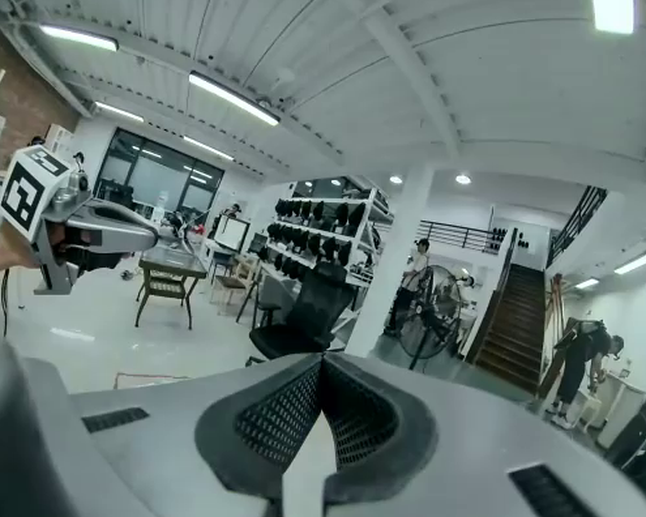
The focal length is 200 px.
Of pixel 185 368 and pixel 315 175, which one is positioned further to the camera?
pixel 315 175

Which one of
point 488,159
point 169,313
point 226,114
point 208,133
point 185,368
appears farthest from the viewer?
point 208,133

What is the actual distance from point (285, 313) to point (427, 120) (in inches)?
99.36

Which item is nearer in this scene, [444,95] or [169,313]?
[444,95]

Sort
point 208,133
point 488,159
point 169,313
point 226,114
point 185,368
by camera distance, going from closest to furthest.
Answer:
point 185,368, point 488,159, point 169,313, point 226,114, point 208,133

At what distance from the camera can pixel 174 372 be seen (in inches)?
47.50

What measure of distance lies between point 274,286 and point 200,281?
216.3 centimetres

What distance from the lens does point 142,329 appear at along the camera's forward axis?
1442mm

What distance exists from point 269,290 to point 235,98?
7.334ft

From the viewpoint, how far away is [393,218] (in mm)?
2310

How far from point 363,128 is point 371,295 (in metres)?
2.16

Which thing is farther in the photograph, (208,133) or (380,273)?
(208,133)

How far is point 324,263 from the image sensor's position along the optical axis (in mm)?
1868

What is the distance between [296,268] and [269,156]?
3.23m

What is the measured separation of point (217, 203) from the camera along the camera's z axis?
4.58 m

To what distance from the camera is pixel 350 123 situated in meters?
2.30

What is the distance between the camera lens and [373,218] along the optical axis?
2368mm

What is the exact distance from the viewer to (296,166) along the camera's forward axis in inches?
171.61

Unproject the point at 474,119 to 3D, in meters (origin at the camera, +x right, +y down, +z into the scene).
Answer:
(1.441, -1.329, 1.384)

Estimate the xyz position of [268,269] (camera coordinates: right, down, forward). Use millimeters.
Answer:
(-934, 188, 3296)

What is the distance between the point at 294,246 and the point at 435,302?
214.7 cm

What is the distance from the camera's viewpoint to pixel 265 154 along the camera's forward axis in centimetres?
427.4

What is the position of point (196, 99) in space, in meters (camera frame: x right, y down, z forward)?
(-2.189, -2.760, 2.539)
